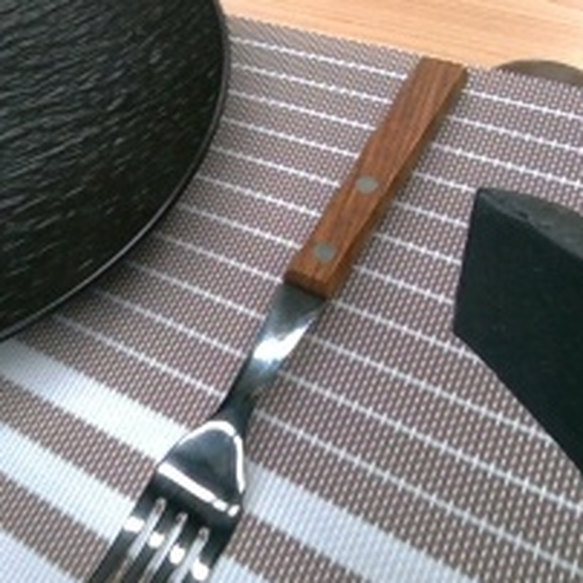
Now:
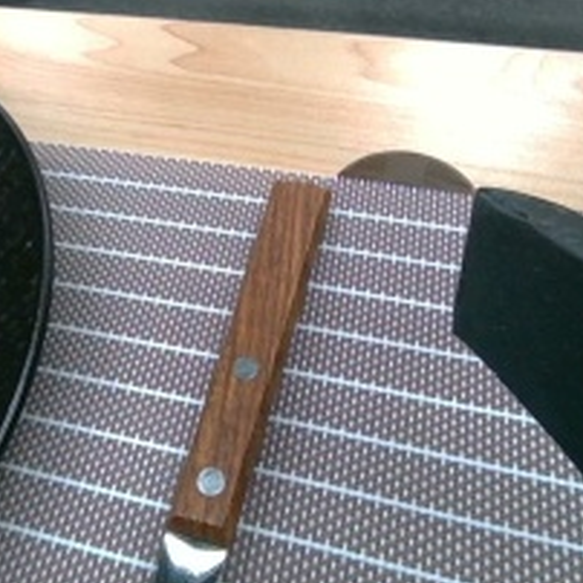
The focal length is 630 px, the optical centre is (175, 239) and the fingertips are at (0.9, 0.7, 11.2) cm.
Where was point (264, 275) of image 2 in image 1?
[395, 124]
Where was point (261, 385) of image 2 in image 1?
[376, 197]
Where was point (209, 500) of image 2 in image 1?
[319, 263]
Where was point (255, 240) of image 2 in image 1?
[393, 102]
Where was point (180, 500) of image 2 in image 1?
[297, 260]
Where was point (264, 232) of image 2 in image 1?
[401, 94]
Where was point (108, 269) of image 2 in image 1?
[266, 114]
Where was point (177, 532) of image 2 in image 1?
[290, 285]
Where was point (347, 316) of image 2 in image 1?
[461, 172]
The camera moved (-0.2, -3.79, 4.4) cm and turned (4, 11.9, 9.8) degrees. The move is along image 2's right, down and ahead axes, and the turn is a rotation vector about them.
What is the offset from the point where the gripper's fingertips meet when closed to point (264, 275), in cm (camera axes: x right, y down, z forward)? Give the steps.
Same point in image 1: (395, 124)
Lens distortion: small
Corrected for the turn = (395, 124) rotated by (-4, -11.9, -9.8) degrees = (238, 150)
Parallax in y = 150 - 275 = -125 px
Pixels from centre = 150 - 239 = -89 px
Depth = (focal length × move down - pixels from centre × move ahead) / parallax = (630 × (-3.79) - (-89) × 4.4) / (-125) = (-2387.7 - (-391.6)) / (-125) = -1996.1 / (-125) = 16.0 cm
Right of the camera = (x - centre x) × depth / focal length = (264 - 175) × 16.0 / 630 = 2.3 cm
Down from the camera = (y - centre y) × depth / focal length = (275 - 239) × 16.0 / 630 = 0.9 cm
Offset = (right, down, depth) - fingertips = (2.3, 0.9, 16.0) - (0.9, 0.7, 11.2) = (1.4, 0.2, 4.8) cm
Would closing now pinch that exact spot? no
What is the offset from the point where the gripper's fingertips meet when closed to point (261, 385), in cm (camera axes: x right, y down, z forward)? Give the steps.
Same point in image 1: (376, 197)
Lens distortion: small
Corrected for the turn = (376, 197) rotated by (-4, -11.9, -9.8) degrees = (233, 221)
Parallax in y = 221 - 385 = -164 px
Pixels from centre = 221 - 239 = -18 px
Depth = (focal length × move down - pixels from centre × move ahead) / parallax = (630 × (-3.79) - (-18) × 4.4) / (-164) = (-2387.7 - (-79.2)) / (-164) = -2308.5 / (-164) = 14.1 cm
Right of the camera = (x - centre x) × depth / focal length = (261 - 175) × 14.1 / 630 = 1.9 cm
Down from the camera = (y - centre y) × depth / focal length = (385 - 239) × 14.1 / 630 = 3.3 cm
Offset = (right, down, depth) - fingertips = (1.9, 3.3, 14.1) - (0.9, 0.7, 11.2) = (1.0, 2.6, 2.9) cm
Would closing now pinch that exact spot? no
